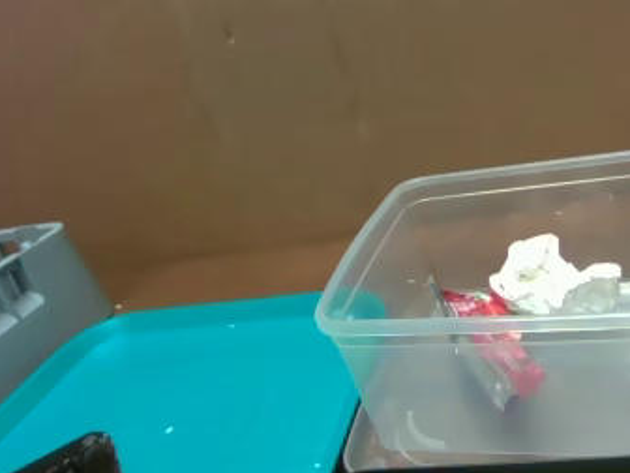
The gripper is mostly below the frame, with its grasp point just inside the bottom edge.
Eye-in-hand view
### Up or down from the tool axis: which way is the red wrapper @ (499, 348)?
down

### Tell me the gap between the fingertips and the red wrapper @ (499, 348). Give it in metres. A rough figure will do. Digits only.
0.19

